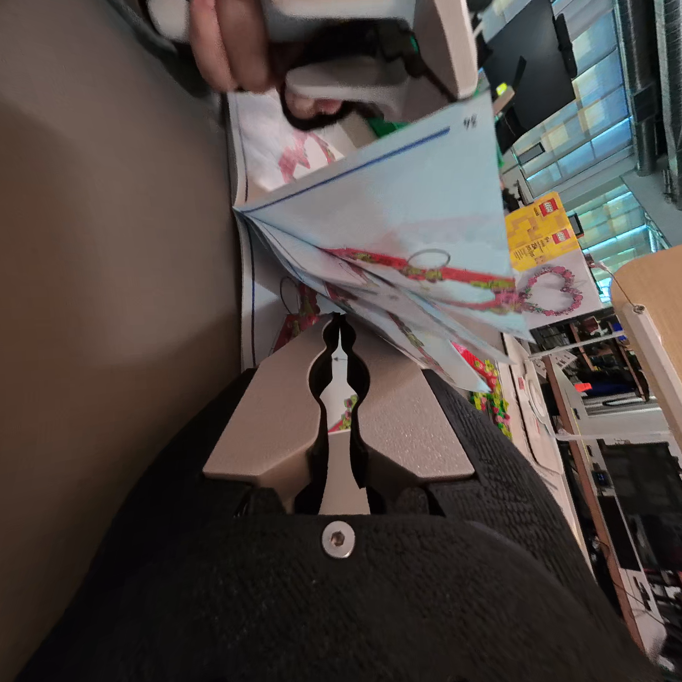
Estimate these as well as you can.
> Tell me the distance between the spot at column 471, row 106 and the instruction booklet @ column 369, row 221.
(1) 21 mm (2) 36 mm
(2) 36 mm
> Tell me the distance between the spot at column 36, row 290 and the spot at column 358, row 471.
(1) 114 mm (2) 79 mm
(1) 114 mm
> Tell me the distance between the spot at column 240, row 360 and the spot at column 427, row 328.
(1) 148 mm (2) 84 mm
(2) 84 mm
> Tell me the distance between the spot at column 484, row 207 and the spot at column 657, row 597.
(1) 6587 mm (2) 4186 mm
(2) 4186 mm
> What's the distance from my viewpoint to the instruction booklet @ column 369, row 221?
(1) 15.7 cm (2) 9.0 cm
(2) 9.0 cm
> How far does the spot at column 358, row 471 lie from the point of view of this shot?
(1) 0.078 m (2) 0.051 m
(1) 0.078 m
